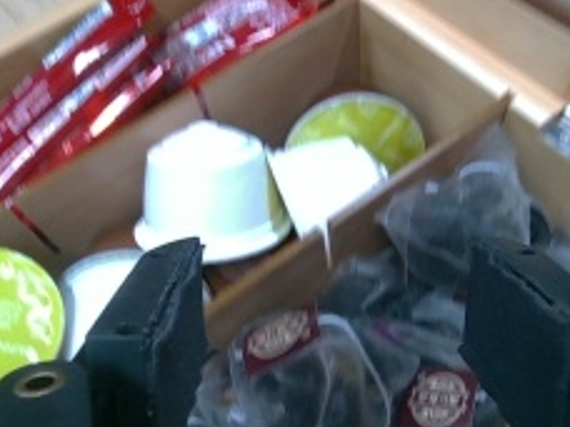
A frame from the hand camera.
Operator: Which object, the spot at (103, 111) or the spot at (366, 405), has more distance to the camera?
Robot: spot at (103, 111)
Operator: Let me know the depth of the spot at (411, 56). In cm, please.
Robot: 18.7
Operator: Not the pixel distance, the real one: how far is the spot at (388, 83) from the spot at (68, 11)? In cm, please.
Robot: 12.6
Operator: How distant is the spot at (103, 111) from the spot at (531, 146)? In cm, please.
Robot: 13.9
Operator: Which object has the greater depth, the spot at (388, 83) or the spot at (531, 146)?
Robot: spot at (388, 83)
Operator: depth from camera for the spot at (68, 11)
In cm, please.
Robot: 21.4
